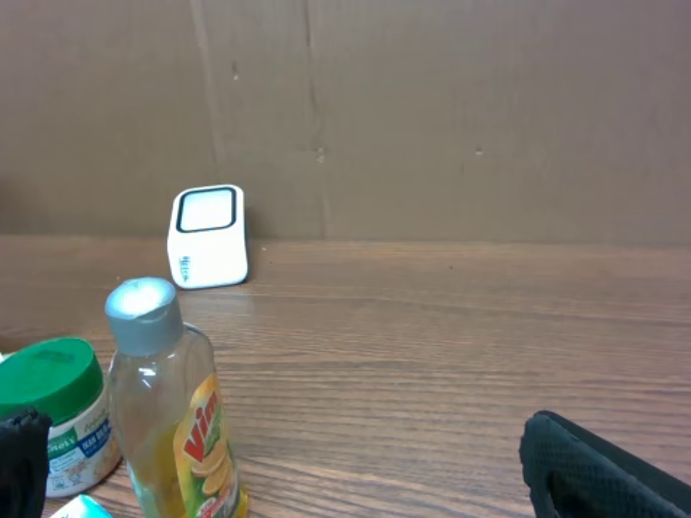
The approach depth from the fingertips to the bottle at (163,390) is about 10 centimeters.
The left-right offset of the bottle at (163,390) with respect to the end effector is 6 centimeters left.
In the photo, the jar at (47,379) is found to the left of the gripper.
